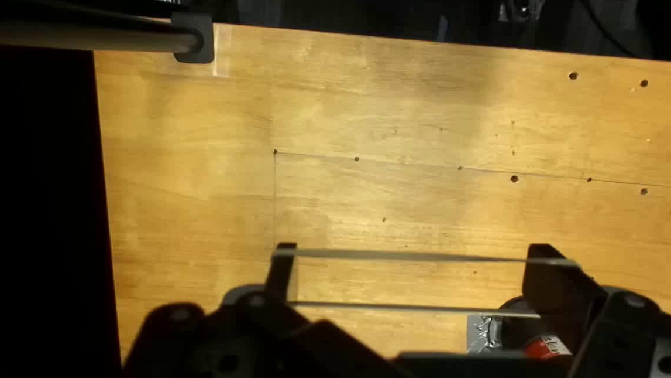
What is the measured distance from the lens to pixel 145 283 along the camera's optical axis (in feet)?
1.971

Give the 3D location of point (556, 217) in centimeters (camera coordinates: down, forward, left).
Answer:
(3.5, 53.9, -27.6)

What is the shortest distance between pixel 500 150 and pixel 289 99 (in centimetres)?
26.0

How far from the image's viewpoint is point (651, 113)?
500 mm

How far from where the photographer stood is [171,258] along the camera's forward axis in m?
0.586

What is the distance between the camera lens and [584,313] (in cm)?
12.5

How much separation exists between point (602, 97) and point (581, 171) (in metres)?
0.087

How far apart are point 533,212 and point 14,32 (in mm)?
539

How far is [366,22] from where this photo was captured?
3.839ft

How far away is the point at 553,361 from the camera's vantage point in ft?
1.695

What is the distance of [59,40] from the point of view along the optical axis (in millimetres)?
311

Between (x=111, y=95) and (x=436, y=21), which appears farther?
(x=436, y=21)

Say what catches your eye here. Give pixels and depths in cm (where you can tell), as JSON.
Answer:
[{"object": "band", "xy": [400, 255]}, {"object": "jar", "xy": [545, 347], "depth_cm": 53.1}]

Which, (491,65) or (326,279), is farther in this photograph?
(326,279)

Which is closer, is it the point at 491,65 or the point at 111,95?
the point at 491,65

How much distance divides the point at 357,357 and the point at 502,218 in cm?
50.1

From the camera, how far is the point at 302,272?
578 millimetres

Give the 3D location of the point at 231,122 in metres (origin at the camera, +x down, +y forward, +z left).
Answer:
(-0.082, 0.527, 0.127)
